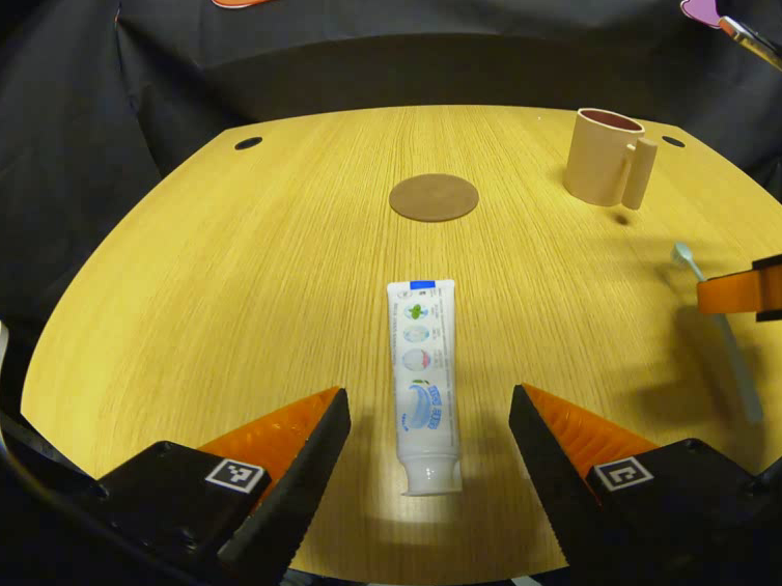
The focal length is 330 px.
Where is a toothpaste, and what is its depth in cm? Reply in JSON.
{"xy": [426, 380], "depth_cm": 15.7}
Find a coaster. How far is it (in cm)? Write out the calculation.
Position in the image: (434, 197)
Edges: (389, 198), (479, 198)
Size in pixels = 479 - 389 = 90 px
Real size ≈ 8.5 cm
Depth = focal length × real size / size in pixels = 330 × 8.5 / 90 = 31.2 cm
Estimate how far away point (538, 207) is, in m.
0.294
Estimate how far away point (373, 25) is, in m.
0.419
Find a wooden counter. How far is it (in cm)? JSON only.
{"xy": [208, 297], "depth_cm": 21.3}
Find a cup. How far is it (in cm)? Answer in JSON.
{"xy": [604, 158], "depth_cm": 26.1}
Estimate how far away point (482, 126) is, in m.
0.452
